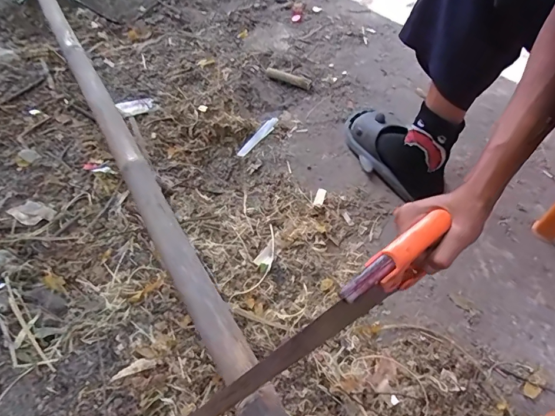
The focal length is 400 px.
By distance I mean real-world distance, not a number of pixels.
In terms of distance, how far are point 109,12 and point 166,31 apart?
22.8cm

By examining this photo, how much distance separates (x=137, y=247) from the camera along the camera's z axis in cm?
71.6

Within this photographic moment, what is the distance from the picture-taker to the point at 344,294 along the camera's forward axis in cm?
41.9

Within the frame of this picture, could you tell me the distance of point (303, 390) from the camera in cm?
57.0

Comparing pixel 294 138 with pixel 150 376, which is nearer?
pixel 150 376

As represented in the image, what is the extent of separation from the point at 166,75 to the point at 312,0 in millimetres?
677

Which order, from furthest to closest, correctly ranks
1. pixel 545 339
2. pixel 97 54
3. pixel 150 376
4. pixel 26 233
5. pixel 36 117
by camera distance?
pixel 97 54 → pixel 36 117 → pixel 26 233 → pixel 545 339 → pixel 150 376

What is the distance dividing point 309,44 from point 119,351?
1.044 m

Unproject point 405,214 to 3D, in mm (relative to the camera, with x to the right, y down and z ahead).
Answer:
(147, 8, 450)

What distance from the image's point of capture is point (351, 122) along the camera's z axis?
3.070 feet

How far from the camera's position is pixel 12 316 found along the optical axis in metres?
0.560

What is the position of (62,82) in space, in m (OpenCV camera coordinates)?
(-0.560, -0.326, 1.056)

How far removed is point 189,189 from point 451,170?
22.32 inches

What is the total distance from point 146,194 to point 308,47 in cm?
80.8

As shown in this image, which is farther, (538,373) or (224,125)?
(224,125)

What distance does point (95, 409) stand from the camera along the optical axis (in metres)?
0.518

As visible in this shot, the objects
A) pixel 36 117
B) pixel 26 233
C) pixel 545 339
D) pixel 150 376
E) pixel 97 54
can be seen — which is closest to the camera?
pixel 150 376

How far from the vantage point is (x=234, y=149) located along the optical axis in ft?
3.160

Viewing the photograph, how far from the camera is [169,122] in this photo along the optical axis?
38.88 inches

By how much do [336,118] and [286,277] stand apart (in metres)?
0.476

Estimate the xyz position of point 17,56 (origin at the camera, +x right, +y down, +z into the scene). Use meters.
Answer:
(-0.745, -0.435, 1.167)

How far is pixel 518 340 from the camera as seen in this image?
2.047 ft
